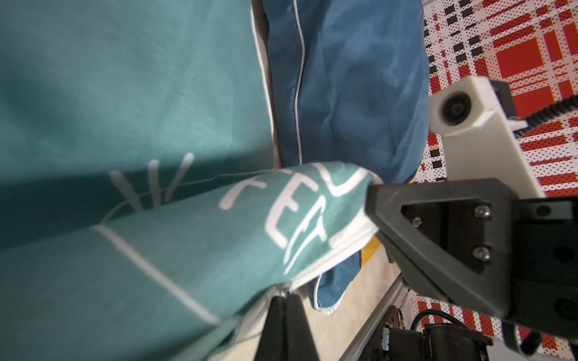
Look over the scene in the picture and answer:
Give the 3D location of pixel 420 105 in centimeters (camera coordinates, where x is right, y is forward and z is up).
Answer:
(15.1, 26.2, 8.1)

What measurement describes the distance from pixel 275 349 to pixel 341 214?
0.06m

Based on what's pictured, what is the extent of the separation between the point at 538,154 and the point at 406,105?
52.2 cm

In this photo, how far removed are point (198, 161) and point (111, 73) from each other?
40 mm

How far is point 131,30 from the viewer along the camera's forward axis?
64 mm

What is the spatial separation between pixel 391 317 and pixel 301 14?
0.51 metres

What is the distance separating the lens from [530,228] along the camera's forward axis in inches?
4.86

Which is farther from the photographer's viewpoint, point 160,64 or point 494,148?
point 494,148

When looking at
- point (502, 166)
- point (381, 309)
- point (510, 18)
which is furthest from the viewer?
point (510, 18)

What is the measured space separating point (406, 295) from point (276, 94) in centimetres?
60.2

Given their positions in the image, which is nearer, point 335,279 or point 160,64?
point 160,64

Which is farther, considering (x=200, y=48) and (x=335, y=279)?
(x=335, y=279)

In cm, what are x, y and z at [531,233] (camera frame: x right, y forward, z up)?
(12.8, 12.2, -2.7)

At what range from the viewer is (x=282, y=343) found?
69 millimetres

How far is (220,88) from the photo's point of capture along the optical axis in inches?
3.79

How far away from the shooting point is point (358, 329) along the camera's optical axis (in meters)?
0.36

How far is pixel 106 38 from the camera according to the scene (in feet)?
0.20

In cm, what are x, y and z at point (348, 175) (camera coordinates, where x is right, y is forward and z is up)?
(2.9, 11.2, 0.2)

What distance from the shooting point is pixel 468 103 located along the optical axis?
156 mm

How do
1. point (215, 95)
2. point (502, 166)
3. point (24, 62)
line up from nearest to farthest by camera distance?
point (24, 62) < point (215, 95) < point (502, 166)

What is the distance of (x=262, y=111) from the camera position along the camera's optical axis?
127mm

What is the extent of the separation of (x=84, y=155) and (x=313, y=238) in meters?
0.09

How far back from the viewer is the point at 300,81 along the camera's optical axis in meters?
0.23
